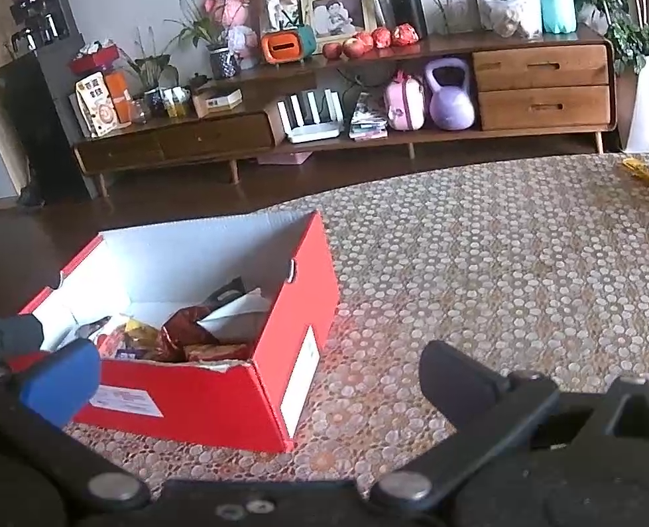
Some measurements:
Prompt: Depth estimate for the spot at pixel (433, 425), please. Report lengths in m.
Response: 0.37

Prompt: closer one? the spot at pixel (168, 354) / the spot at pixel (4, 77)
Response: spot at pixel (168, 354)

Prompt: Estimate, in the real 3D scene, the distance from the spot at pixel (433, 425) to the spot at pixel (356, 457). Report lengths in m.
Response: 0.06

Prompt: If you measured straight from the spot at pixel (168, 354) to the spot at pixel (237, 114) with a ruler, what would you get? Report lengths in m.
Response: 1.70

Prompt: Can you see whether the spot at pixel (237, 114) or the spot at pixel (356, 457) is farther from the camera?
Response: spot at pixel (237, 114)

